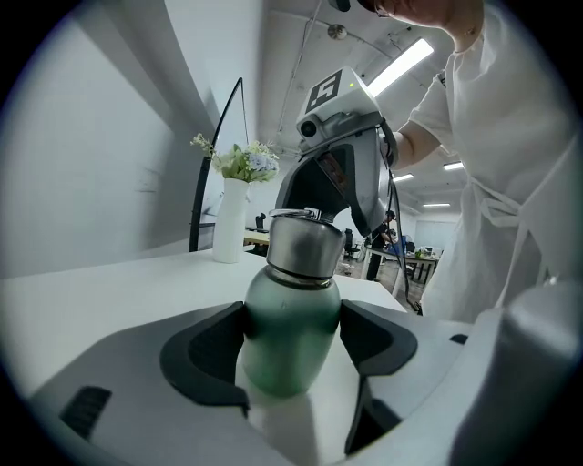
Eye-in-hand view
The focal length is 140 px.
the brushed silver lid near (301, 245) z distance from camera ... 3.5 inches.
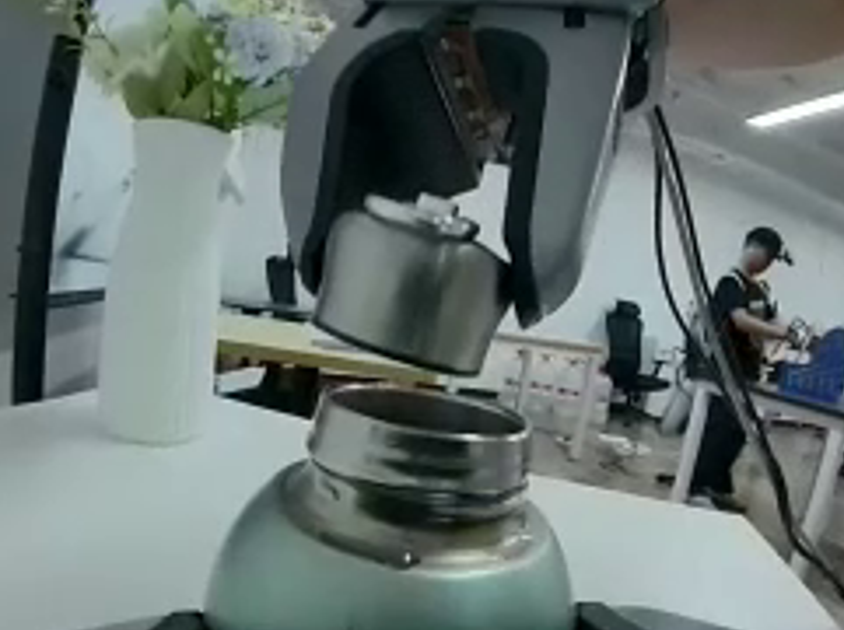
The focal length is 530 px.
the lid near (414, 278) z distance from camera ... 4.7 inches.
